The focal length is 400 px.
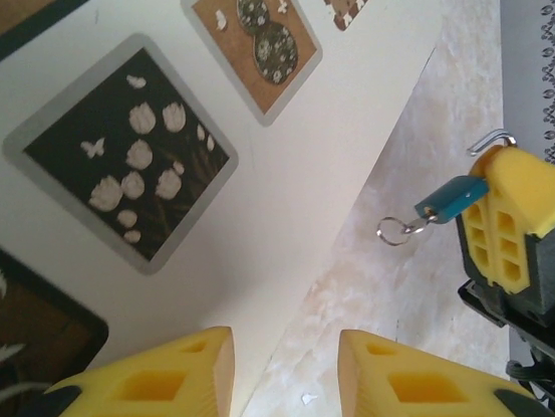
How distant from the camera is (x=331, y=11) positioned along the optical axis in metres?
0.131

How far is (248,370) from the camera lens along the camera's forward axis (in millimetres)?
108

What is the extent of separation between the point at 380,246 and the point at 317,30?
0.221 metres

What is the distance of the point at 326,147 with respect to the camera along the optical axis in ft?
0.426

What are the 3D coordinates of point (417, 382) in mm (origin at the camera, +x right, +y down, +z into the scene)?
(25, 32, 72)

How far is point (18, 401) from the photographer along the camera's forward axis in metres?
0.070

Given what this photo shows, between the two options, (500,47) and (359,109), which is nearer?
(359,109)

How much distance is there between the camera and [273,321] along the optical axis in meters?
0.114

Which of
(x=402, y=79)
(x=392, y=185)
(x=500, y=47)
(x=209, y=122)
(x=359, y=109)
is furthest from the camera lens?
(x=500, y=47)

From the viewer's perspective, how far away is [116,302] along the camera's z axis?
8.2 cm

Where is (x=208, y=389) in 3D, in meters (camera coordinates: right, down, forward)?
(-0.012, 0.030, 0.066)

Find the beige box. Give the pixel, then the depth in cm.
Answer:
(299, 161), 12.1 cm

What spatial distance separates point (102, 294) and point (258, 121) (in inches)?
2.30

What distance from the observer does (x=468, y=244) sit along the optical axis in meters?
0.202

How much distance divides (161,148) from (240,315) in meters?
0.048

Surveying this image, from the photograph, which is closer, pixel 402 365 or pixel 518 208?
pixel 402 365

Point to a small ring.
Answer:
[398,229]

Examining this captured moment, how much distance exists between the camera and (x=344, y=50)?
0.446 ft
